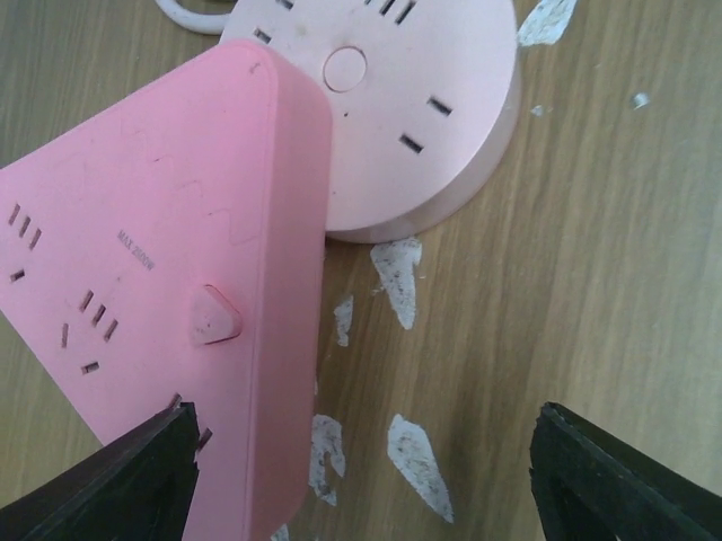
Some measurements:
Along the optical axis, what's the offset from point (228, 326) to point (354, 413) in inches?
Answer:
2.1 inches.
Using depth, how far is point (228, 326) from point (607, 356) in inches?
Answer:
4.3 inches.
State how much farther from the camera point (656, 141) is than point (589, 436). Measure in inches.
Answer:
2.1 inches.
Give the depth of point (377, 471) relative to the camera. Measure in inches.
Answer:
6.1 inches.
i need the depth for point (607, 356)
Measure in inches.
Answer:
5.2 inches.
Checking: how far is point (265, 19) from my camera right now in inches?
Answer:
5.7 inches.
